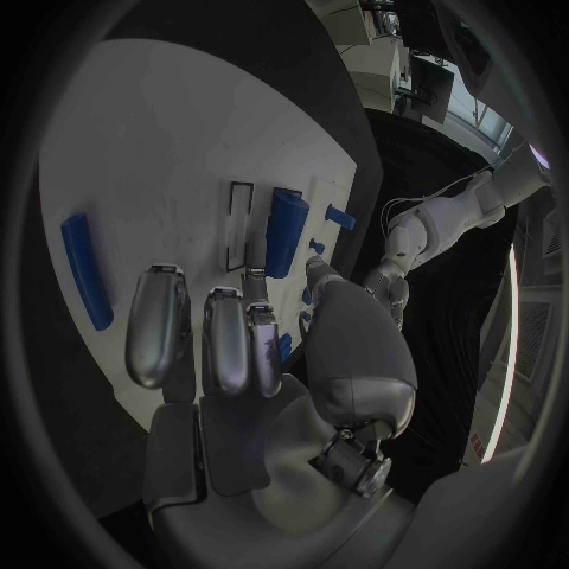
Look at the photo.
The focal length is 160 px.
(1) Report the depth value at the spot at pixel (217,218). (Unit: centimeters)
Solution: 10.9
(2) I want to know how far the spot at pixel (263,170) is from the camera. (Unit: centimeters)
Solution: 12.2
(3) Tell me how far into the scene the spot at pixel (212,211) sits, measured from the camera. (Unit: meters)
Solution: 0.104
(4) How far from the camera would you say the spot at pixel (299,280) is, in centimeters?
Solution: 25.0
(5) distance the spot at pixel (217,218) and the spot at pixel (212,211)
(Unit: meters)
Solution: 0.006
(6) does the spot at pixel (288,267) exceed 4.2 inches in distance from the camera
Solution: yes
